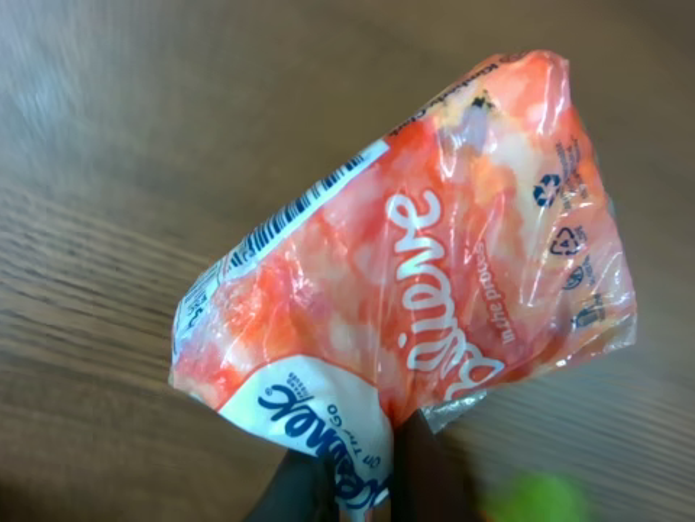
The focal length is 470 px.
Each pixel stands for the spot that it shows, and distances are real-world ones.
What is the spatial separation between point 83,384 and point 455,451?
114 mm

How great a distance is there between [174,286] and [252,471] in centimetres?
6.0

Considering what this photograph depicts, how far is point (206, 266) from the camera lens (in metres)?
0.133

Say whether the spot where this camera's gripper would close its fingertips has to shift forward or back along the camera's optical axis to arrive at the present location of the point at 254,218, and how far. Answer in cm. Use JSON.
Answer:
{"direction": "forward", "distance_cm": 3.8}

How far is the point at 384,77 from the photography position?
13.4 cm

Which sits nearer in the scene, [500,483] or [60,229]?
[60,229]

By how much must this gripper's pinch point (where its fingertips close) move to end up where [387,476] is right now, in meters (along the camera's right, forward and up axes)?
(0.002, -0.021, 0.000)

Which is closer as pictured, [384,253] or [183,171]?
[384,253]

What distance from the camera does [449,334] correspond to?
0.242ft

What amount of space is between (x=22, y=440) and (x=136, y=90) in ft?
0.325

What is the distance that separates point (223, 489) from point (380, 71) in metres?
0.131

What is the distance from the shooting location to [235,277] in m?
0.072

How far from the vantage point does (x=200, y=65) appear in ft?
0.416

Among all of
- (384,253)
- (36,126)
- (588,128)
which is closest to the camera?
(384,253)

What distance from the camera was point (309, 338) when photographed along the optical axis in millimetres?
67

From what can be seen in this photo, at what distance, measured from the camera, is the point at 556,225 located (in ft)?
0.255

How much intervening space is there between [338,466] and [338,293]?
2.6cm

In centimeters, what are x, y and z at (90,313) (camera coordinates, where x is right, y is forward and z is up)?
(-6.9, 13.0, -1.4)

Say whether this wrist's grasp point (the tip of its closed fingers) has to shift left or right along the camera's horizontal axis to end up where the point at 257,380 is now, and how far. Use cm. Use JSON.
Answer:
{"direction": "left", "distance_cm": 1.7}

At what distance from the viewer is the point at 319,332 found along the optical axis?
0.068 meters

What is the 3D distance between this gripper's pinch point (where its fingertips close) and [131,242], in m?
0.081

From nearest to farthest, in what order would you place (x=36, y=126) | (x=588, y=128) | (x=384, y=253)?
(x=384, y=253), (x=36, y=126), (x=588, y=128)

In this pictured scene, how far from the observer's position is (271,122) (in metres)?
0.131

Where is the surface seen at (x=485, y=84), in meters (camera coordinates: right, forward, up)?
(0.023, 0.076, 0.029)

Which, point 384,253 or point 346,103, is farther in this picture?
point 346,103

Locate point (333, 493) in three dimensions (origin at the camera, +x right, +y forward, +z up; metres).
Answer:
(-0.002, 0.075, -0.037)

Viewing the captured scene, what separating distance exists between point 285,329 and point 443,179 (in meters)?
0.033
